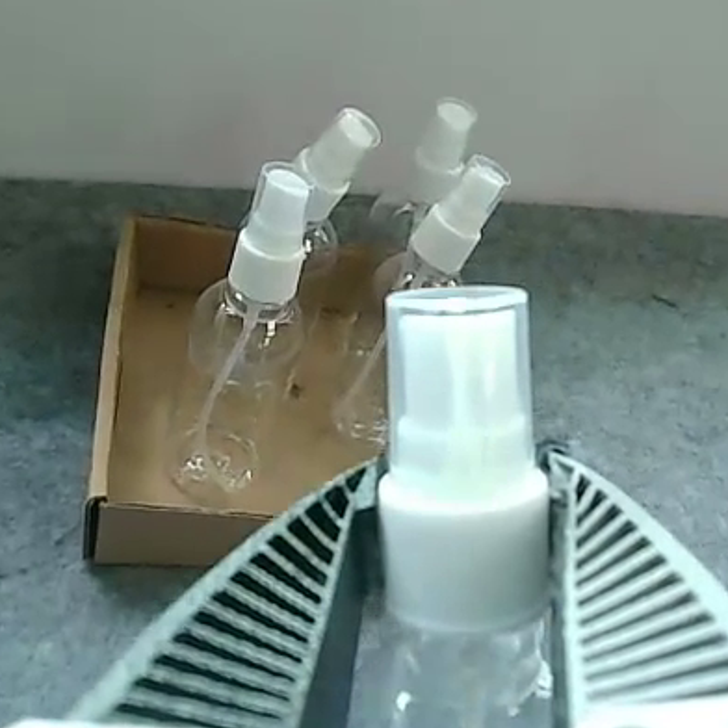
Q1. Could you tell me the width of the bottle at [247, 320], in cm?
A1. 4.1

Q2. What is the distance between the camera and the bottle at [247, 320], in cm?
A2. 29.2

